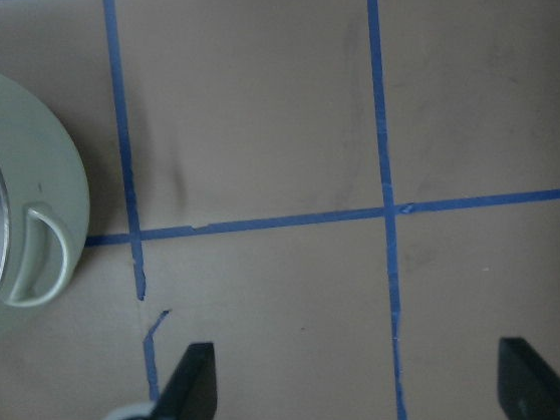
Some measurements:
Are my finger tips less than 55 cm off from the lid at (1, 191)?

yes

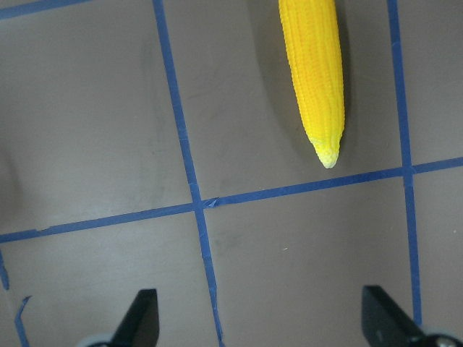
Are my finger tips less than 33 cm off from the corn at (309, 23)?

yes

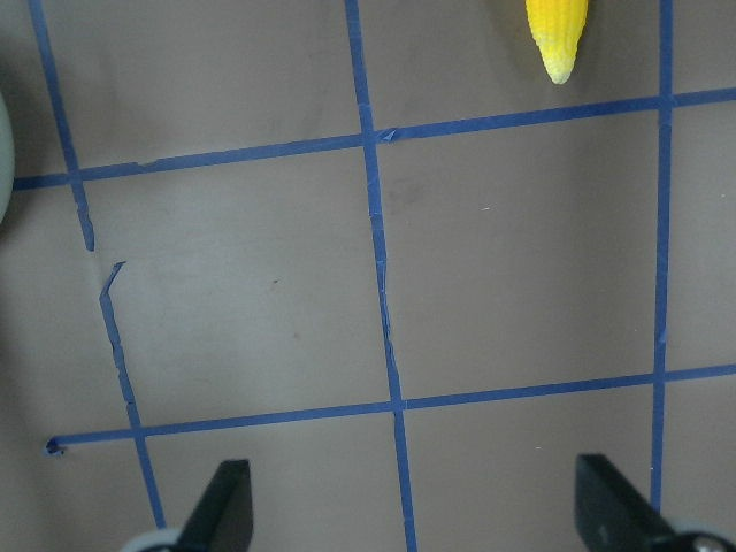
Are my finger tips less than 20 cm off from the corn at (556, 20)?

no

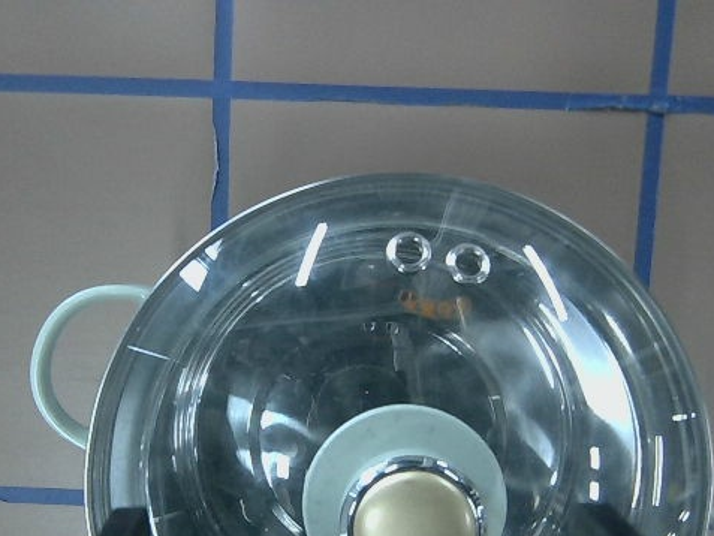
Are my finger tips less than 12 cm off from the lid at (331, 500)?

yes

